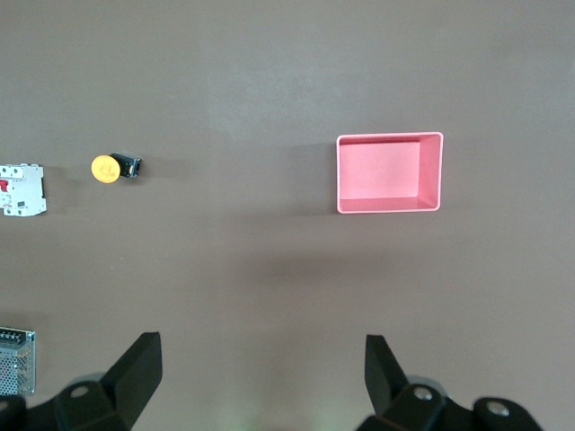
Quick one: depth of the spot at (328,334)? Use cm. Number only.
60.5

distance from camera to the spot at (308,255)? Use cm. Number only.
57.8

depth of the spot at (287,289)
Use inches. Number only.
23.3

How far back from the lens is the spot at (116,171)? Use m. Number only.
0.482

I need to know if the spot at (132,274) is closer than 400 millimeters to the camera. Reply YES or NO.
NO.

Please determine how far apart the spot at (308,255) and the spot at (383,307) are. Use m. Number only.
0.158

